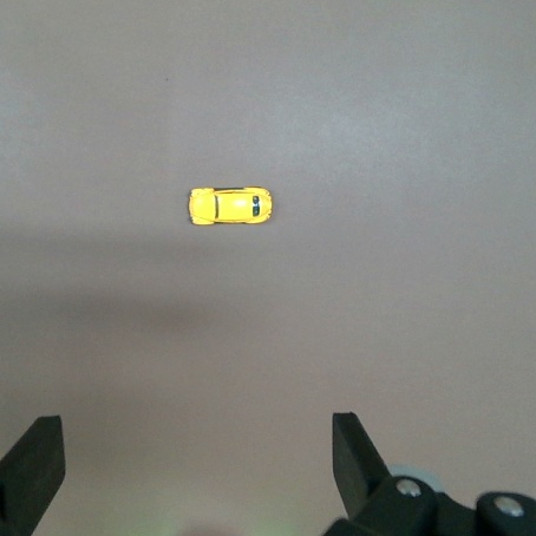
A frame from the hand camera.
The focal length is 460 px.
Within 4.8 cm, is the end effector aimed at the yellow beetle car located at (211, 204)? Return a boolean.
false
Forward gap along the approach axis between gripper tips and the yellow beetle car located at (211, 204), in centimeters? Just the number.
41.9
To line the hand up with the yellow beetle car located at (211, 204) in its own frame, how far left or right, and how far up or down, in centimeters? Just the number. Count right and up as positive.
-0.7, 7.4
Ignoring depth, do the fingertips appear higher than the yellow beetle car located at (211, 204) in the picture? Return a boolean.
false
